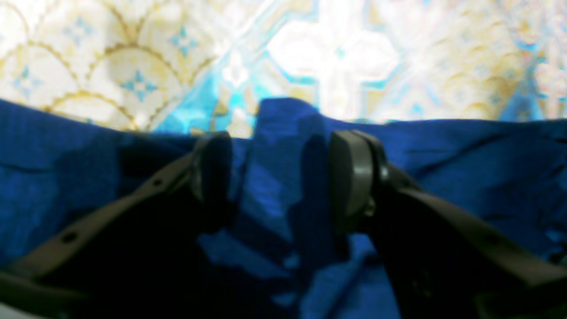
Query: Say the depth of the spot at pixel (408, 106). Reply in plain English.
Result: In camera coordinates, the spot at pixel (408, 106) has a depth of 161 millimetres.
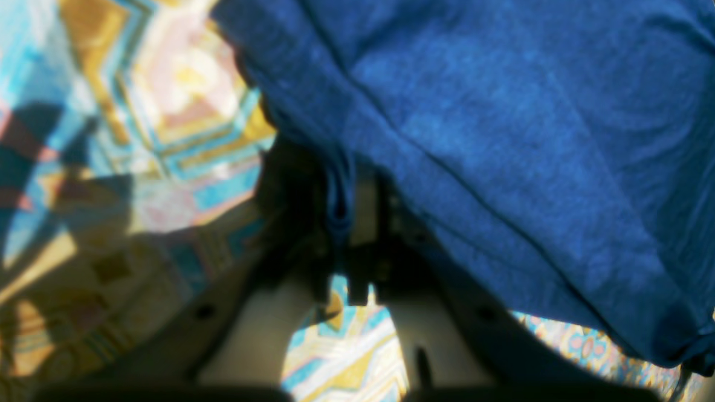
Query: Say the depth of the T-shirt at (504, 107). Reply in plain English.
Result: In camera coordinates, the T-shirt at (504, 107) has a depth of 149 millimetres.
